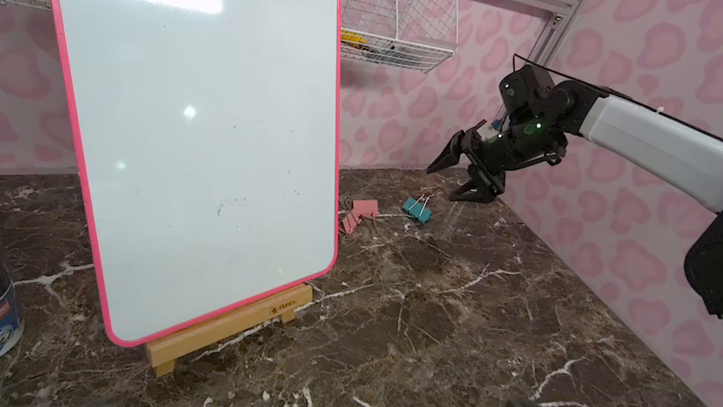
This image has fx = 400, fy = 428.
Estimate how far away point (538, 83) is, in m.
0.565
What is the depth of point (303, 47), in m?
0.427
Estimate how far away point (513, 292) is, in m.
0.654
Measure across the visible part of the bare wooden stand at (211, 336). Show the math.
True size ≈ 18.5 cm
Edge pixels: (150, 361), (312, 297)
Size in pixels = √((312 - 150)² + (361 - 297)²) = 174 px
